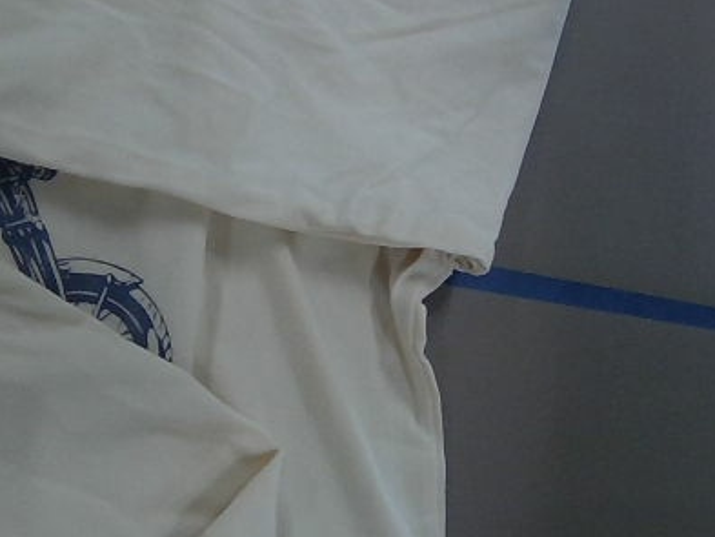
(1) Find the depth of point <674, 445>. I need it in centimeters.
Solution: Depth: 34.4cm.
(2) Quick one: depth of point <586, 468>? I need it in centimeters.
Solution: Point <586, 468> sits about 32.0cm away.
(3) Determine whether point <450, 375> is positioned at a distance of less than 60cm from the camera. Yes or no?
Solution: yes
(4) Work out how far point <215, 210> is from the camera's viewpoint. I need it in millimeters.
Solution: Depth: 253mm.
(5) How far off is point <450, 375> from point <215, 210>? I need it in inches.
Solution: Looks like 4.1in.
